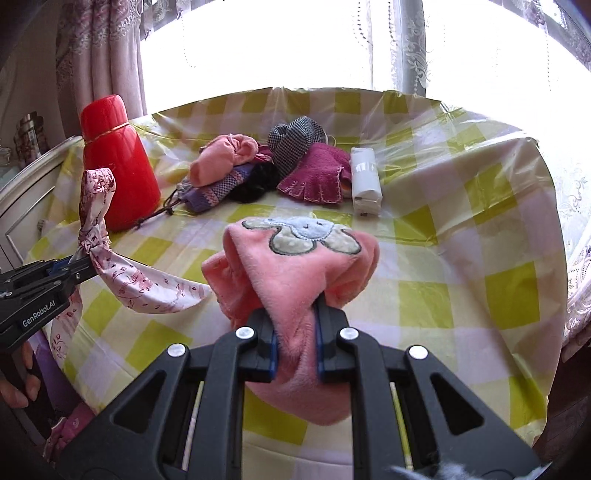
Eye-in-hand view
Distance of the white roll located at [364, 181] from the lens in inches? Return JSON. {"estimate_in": 12.0}
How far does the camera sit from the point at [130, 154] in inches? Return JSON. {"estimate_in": 11.1}
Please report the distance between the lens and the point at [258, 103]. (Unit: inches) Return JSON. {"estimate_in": 18.7}
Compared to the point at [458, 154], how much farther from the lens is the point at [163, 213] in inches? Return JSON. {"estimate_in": 5.0}
